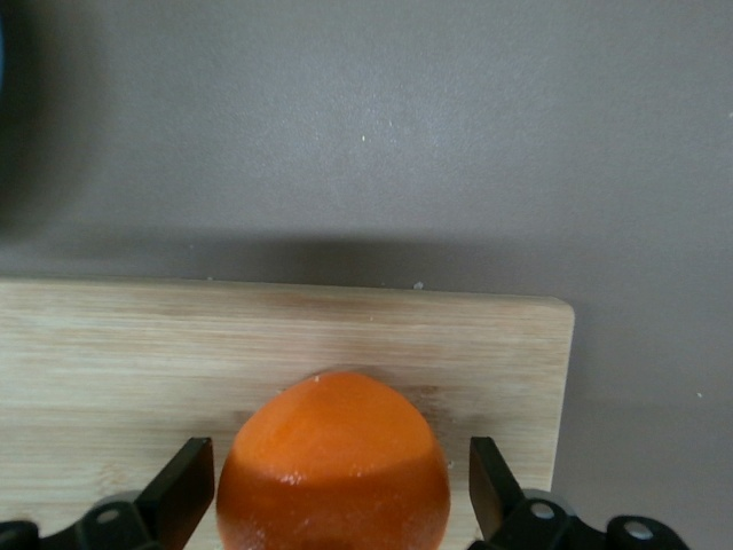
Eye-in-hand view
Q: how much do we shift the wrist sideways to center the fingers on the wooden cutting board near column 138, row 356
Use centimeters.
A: 7.7 cm left
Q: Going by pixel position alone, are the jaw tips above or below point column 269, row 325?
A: below
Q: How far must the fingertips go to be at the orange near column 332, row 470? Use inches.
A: 1.6 in
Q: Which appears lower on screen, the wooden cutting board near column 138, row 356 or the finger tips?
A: the finger tips
